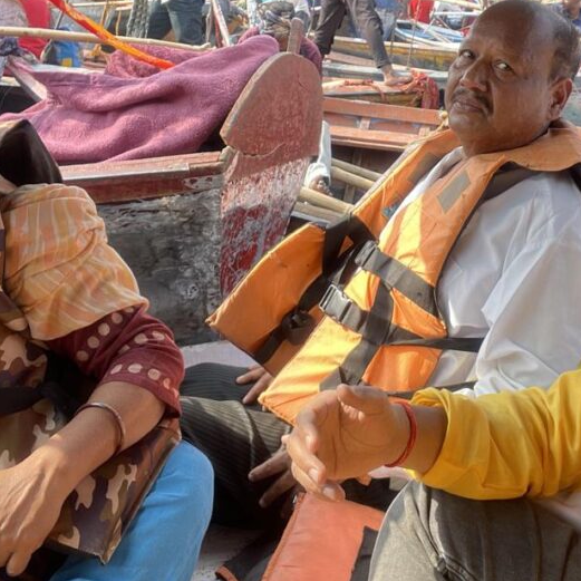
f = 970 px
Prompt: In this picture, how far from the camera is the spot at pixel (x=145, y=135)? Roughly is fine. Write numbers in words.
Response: Two hundred ten centimetres

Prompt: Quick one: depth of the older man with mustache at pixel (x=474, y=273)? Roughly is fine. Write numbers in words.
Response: One hundred forty-six centimetres

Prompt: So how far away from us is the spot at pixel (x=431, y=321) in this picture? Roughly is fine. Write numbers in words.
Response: One hundred forty-seven centimetres

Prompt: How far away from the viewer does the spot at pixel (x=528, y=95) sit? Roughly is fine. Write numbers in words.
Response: One hundred fifty-seven centimetres

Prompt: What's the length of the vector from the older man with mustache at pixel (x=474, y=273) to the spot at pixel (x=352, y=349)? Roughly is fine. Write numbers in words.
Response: Twenty-three centimetres

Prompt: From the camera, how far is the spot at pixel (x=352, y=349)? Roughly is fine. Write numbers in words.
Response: One hundred fifty-two centimetres

